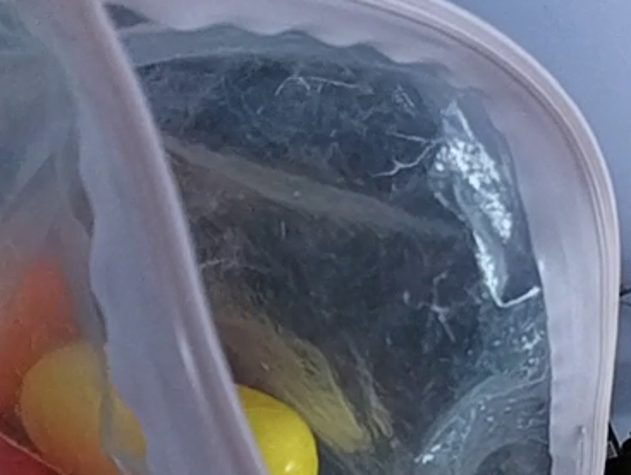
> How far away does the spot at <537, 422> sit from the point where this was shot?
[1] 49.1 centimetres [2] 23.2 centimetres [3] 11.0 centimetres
3
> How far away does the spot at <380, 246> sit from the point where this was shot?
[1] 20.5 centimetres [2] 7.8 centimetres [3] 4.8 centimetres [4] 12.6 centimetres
4
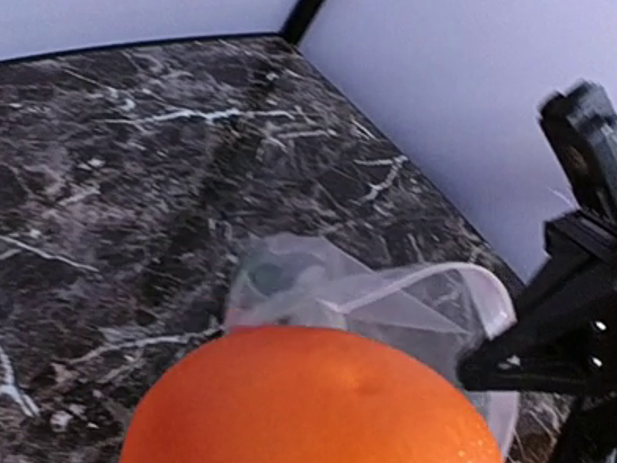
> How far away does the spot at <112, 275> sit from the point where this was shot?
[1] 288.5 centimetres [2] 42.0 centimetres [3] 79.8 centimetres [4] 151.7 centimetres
2
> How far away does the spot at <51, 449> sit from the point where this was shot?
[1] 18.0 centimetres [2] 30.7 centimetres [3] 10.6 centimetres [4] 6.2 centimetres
2
